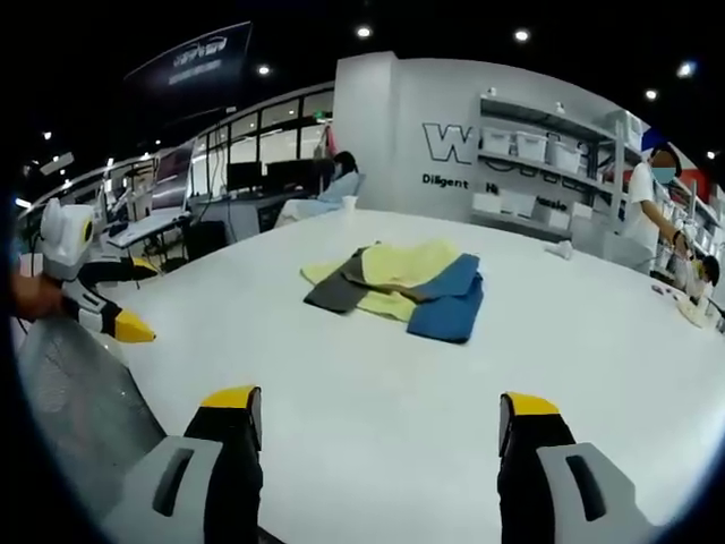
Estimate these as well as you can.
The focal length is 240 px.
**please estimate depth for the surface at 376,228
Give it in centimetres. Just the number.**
84.4

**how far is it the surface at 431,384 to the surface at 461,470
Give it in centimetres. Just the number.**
10.4

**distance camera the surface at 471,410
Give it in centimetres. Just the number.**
20.0

